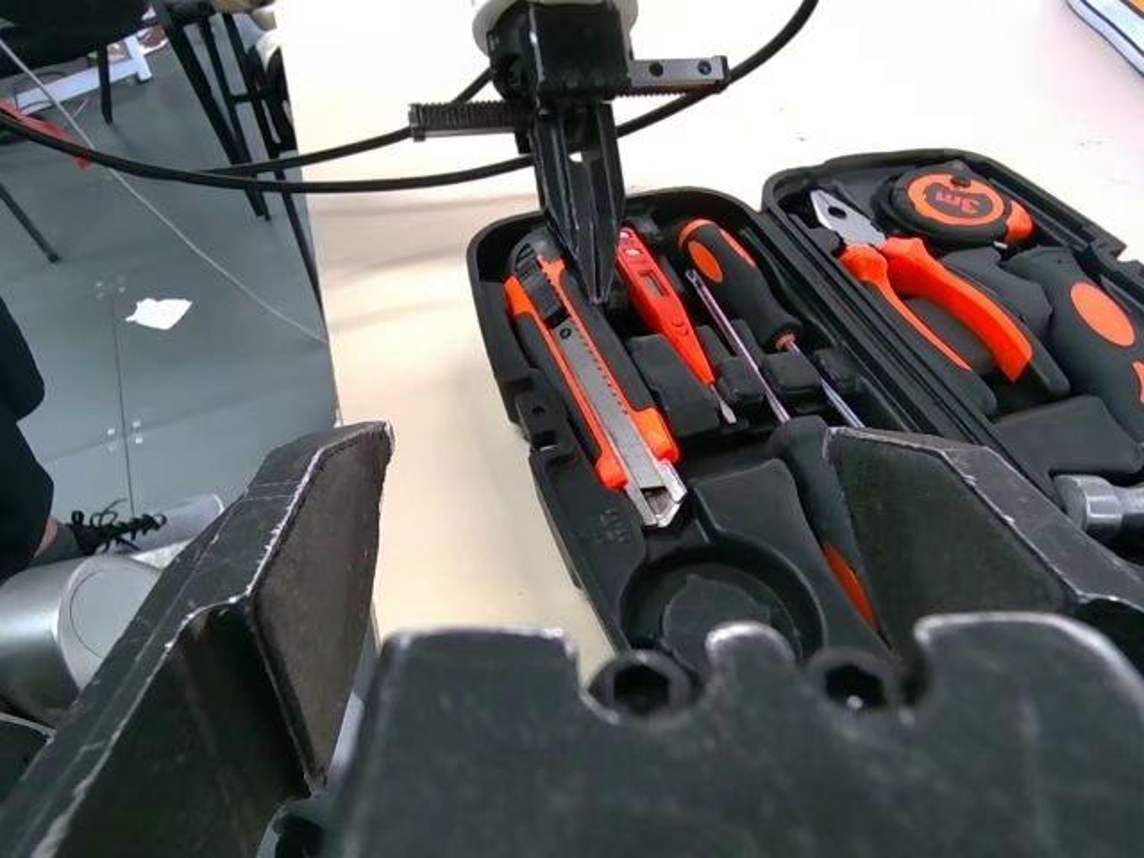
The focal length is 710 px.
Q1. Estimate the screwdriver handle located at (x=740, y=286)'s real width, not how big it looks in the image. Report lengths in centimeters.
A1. 2 centimetres

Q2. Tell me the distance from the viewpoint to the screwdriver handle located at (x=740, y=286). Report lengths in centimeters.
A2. 30 centimetres

